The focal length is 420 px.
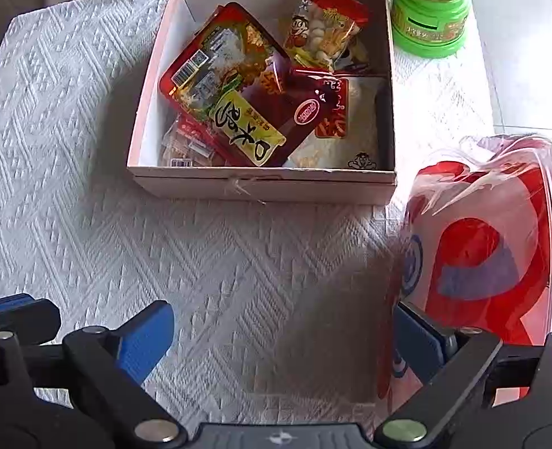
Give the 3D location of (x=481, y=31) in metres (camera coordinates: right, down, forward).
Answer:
(0.562, -0.521, 0.958)

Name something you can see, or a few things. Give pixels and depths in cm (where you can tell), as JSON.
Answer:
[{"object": "large red-and-clear bag", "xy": [529, 245]}, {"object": "pink box", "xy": [264, 186], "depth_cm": 30.6}]

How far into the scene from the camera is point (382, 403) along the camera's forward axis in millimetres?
295

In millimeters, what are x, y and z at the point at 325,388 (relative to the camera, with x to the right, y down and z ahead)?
(38, 126, 304)

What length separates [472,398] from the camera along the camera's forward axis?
0.225 ft

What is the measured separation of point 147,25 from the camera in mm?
414

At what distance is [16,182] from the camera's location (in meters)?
0.39

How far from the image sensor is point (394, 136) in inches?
10.82

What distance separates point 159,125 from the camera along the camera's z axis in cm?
34.0

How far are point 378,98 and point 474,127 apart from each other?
0.341ft

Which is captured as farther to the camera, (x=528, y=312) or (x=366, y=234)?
(x=366, y=234)

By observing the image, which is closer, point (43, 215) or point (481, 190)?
point (481, 190)

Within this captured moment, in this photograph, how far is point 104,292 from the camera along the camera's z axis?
347 millimetres

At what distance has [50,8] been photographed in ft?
1.48

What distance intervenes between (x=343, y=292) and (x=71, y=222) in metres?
0.26

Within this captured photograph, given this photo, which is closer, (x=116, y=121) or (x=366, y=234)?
(x=366, y=234)

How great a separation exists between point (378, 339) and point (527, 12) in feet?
3.85

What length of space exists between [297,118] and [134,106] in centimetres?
18.0
